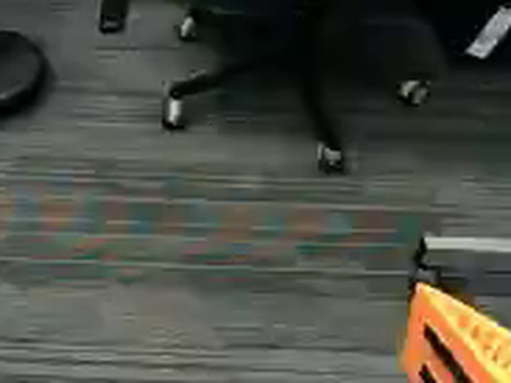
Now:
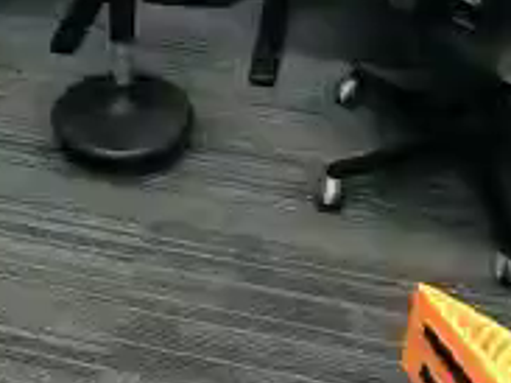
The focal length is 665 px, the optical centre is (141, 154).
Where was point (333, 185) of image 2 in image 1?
[175, 106]
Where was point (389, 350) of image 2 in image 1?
[233, 233]
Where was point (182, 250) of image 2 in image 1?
[47, 177]
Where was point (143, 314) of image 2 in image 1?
[13, 234]
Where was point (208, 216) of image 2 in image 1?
[68, 147]
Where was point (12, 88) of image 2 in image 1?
out of view
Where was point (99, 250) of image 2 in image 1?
out of view
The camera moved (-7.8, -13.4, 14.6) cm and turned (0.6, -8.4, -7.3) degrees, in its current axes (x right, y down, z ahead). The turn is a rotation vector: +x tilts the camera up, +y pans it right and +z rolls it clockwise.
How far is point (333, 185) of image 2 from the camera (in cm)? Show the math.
In image 1: (175, 106)
Lens distortion: small
With the camera's turn undone = (175, 106) rotated by (-0.6, 8.4, 7.3) degrees = (279, 123)
Disparity in y = 123 - 185 = -62 px
Pixels from centre = 123 - 154 = -31 px
Depth = (focal length · move down - pixels from centre · move ahead) / disparity = (665 · (-13.4) - (-31) · 14.6) / (-62) = (-8911 - (-452.6)) / (-62) = -8458.4 / (-62) = 136.4 cm
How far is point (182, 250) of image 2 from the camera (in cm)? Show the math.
In image 1: (47, 177)
Lens distortion: small
With the camera's turn undone = (47, 177) rotated by (-0.6, 8.4, 7.3) degrees = (142, 178)
Disparity in y = 178 - 250 = -72 px
Pixels from centre = 178 - 154 = 24 px
Depth = (focal length · move down - pixels from centre · move ahead) / disparity = (665 · (-13.4) - 24 · 14.6) / (-72) = (-8911 - 350.4) / (-72) = -9261.4 / (-72) = 128.6 cm
